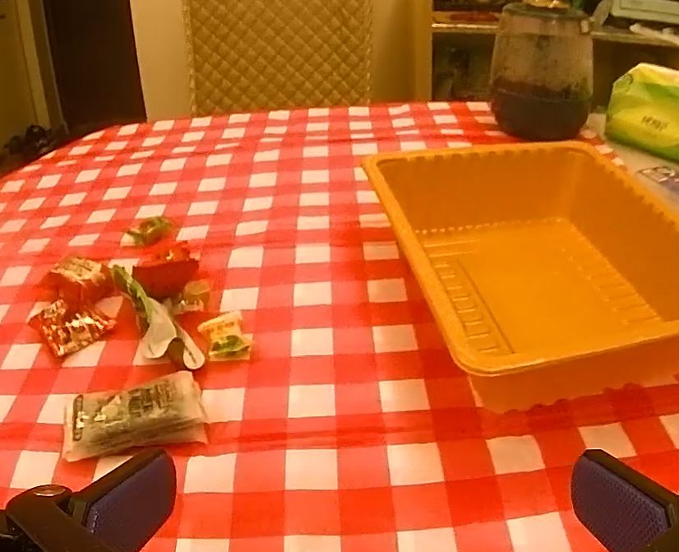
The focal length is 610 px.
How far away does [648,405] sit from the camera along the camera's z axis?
334 millimetres

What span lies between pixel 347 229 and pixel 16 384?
30.0cm

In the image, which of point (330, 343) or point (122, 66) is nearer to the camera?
point (330, 343)

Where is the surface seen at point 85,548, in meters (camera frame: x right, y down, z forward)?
(-0.035, 0.036, 0.073)

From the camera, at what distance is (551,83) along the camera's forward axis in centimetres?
65.7

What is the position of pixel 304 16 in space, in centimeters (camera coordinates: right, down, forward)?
(-8.3, -58.2, 129.9)

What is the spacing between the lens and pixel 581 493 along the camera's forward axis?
0.119 meters

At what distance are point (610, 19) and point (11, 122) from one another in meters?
2.834

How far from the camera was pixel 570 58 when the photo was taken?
64.5cm

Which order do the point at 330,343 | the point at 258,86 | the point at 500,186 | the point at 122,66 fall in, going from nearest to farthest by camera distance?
the point at 330,343 → the point at 500,186 → the point at 258,86 → the point at 122,66

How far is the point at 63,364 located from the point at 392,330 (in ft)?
0.766

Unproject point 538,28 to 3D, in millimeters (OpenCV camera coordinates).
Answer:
(224, -286, 639)

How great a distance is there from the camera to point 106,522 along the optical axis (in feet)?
0.312

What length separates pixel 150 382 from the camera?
35.4 centimetres

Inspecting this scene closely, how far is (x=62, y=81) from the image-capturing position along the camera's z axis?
313.3 centimetres

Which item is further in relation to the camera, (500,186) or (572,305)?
(500,186)

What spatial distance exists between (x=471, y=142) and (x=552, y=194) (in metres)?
0.191

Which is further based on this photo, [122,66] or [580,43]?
[122,66]

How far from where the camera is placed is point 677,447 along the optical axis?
0.304 meters

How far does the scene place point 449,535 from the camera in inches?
10.87

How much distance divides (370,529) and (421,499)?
32 mm

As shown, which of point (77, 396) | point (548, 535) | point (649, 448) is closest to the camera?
point (548, 535)

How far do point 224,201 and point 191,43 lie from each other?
0.865m
